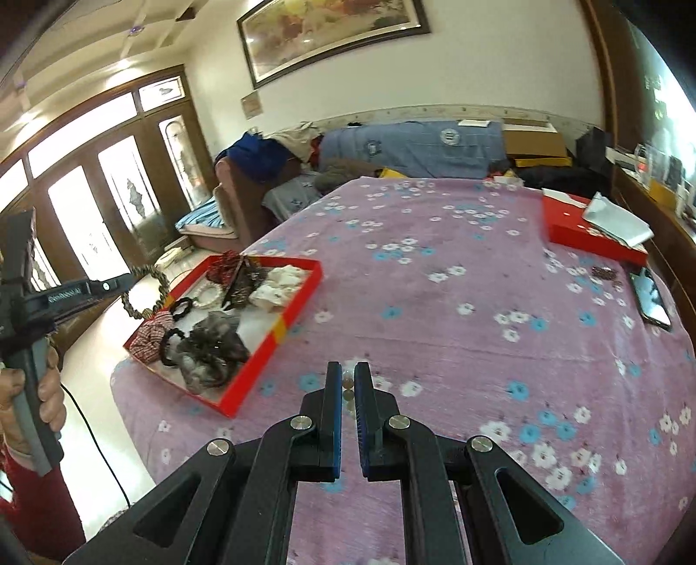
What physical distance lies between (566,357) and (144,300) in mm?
3114

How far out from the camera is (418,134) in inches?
57.94

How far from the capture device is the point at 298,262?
427 mm

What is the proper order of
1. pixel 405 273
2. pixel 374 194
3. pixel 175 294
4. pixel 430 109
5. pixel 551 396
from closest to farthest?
pixel 551 396 → pixel 405 273 → pixel 175 294 → pixel 374 194 → pixel 430 109

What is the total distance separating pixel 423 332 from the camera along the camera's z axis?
296mm

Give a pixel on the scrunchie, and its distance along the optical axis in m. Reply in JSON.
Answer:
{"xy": [146, 294], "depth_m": 2.371}

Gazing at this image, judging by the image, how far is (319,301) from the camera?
380 millimetres

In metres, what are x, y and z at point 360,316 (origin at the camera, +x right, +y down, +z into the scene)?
(0.022, 0.021, 0.339)

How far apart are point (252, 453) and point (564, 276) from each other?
44.4cm

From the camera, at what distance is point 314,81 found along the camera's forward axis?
1.783 m

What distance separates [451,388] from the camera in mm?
234

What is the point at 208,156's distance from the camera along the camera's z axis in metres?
3.085

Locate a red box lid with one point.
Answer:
(587, 233)

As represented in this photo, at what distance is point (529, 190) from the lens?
0.526m

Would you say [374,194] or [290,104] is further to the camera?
[290,104]

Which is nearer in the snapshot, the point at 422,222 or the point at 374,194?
the point at 422,222

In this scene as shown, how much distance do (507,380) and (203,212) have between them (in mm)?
3106

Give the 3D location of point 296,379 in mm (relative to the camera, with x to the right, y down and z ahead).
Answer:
(-53, 88, 283)

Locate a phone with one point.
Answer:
(653,302)

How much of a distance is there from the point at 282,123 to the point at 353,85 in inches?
36.45

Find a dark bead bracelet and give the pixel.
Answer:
(603, 274)
